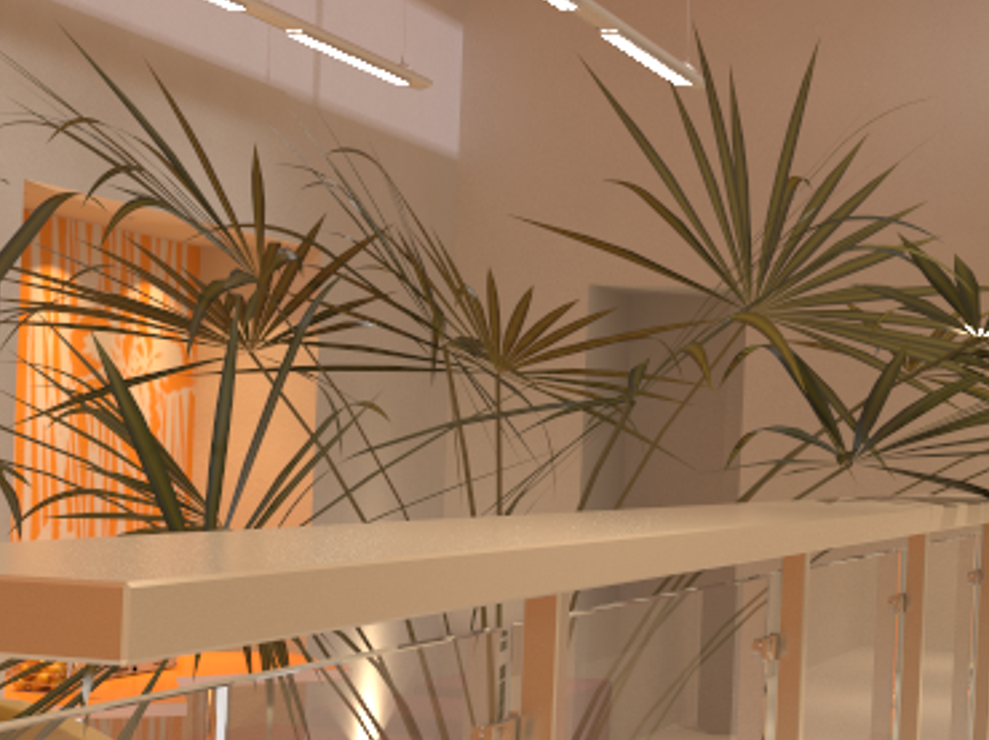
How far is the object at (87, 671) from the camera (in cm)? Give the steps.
Endpoints: (37, 671), (147, 675)
Physical size ≈ 43.4 cm
Size in the image = sqrt((147 - 37)^2 + (675 - 671)^2) = 110 px
Focal length ≈ 2370 px
Depth = focal length * physical size / size in the image = 2370 * 43.4 / 110 = 935.1 cm
